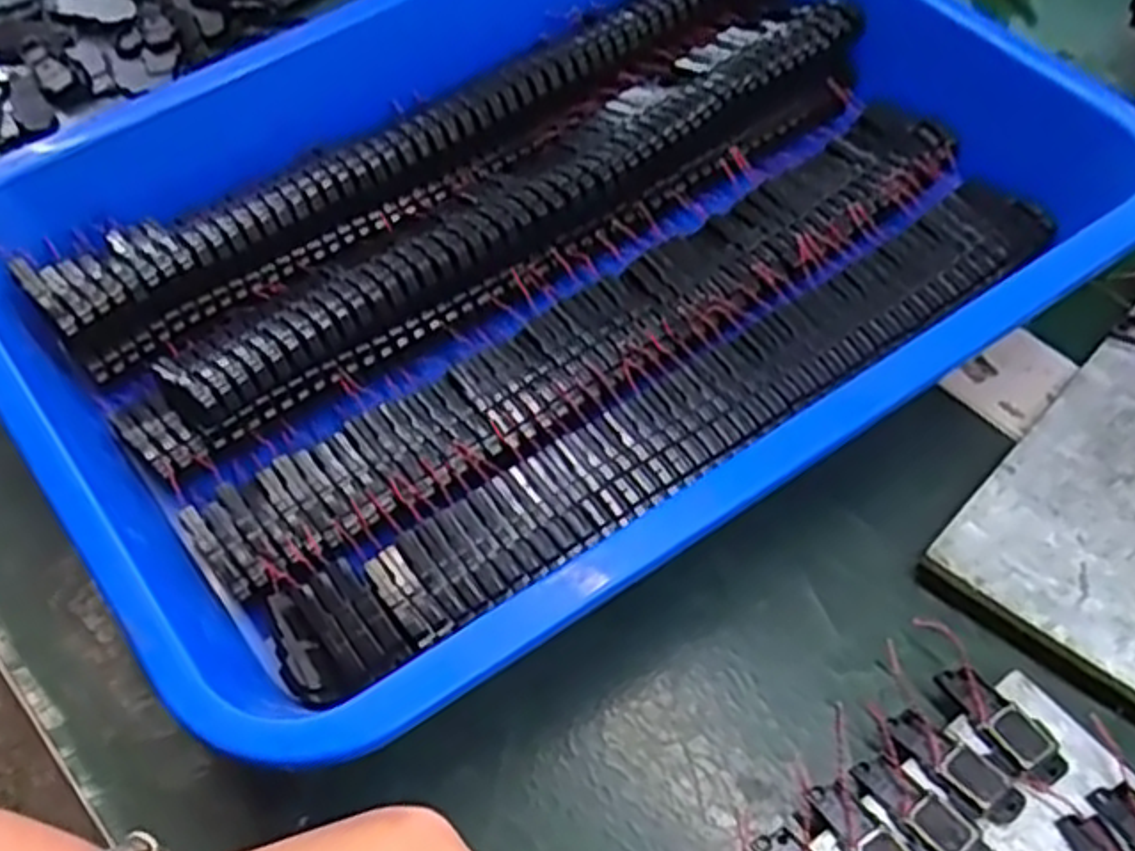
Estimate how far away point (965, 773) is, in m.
0.279
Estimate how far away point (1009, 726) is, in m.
0.285
